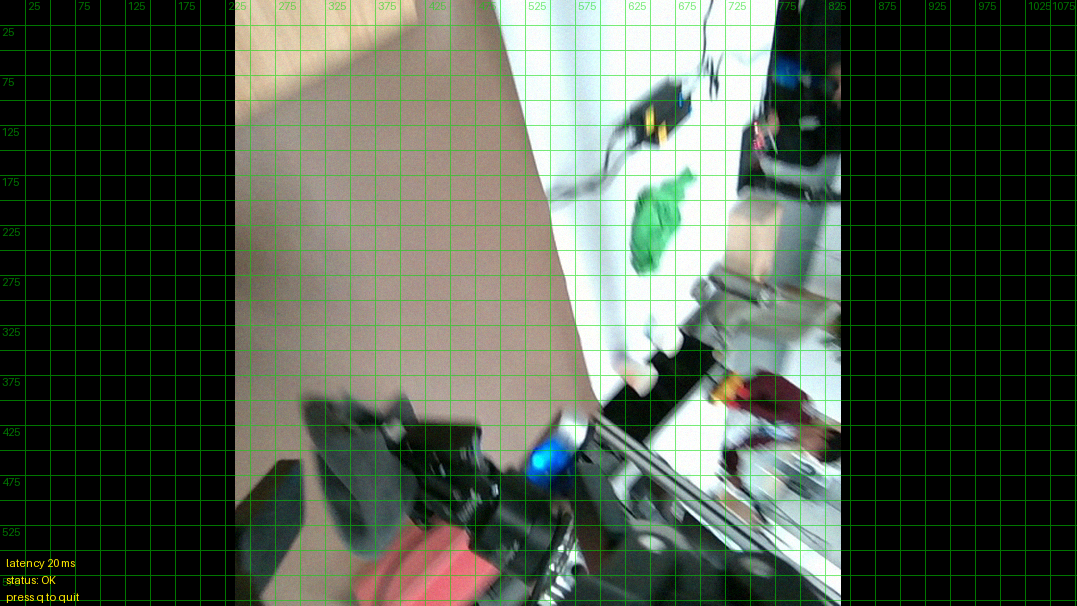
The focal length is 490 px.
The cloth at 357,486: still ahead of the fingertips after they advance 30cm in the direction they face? nope
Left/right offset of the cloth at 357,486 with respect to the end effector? left 6.3cm
